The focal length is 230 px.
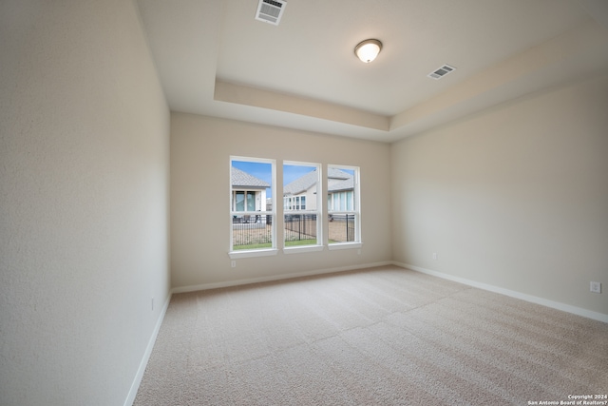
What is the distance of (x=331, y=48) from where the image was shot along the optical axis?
262cm

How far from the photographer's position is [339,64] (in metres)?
2.91

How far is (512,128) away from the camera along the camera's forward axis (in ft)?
11.1

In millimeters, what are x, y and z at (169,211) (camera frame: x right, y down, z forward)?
(-1993, 127, 3479)

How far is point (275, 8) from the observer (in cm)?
209

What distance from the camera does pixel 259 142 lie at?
4.14 metres

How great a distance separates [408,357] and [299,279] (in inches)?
94.4

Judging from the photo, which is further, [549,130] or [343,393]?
[549,130]

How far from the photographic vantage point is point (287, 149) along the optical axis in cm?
435

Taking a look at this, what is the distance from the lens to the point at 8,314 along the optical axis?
622 millimetres

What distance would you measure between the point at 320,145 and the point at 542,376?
406 cm

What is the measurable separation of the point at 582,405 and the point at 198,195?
14.5 ft

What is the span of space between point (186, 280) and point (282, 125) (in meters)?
3.02

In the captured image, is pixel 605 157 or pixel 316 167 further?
pixel 316 167

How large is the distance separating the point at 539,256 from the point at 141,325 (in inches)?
182

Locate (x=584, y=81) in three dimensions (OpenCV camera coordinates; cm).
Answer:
(334, -145, 279)

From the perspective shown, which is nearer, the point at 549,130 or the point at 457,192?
the point at 549,130

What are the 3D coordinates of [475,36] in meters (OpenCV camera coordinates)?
(1.80, -1.75, 2.47)

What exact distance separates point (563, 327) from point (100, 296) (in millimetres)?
4113

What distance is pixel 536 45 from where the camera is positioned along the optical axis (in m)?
2.61

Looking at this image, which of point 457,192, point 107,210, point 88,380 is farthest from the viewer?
point 457,192

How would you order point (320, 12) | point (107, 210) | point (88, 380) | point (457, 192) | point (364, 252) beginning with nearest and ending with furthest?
point (88, 380) < point (107, 210) < point (320, 12) < point (457, 192) < point (364, 252)

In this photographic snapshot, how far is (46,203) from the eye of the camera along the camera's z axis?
31.4 inches
